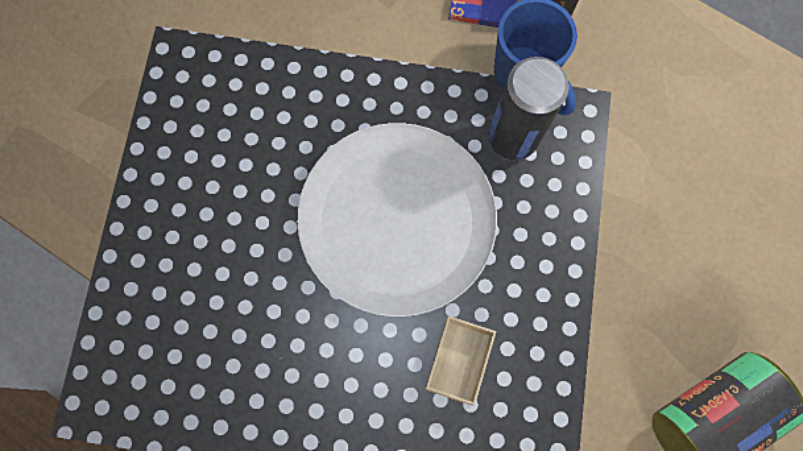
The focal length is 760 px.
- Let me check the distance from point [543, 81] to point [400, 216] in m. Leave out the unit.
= 0.198
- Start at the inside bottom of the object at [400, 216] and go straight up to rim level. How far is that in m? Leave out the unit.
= 0.016
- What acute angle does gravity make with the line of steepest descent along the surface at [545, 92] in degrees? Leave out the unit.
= 90
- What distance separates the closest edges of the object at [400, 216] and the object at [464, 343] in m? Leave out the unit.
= 0.011
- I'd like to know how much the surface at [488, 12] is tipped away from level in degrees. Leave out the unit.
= 1
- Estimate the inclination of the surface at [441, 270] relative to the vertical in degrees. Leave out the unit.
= 89
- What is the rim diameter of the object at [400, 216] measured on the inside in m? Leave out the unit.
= 0.192
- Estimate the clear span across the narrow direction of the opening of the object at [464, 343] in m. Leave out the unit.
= 0.042
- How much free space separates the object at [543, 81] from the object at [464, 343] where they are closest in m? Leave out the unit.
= 0.174
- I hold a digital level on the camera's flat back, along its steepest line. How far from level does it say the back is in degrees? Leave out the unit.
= 14
